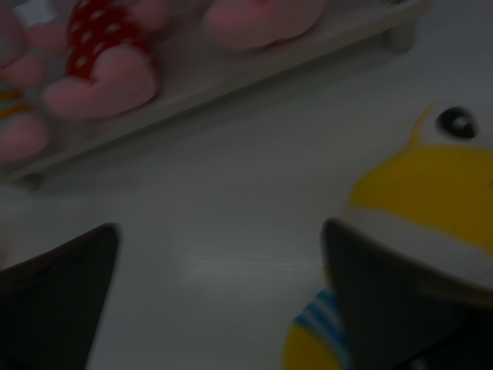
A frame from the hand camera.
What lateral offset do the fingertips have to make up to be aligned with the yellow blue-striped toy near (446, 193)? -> Roughly 0.121 m right.
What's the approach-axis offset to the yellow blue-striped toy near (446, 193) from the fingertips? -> 0.037 m.
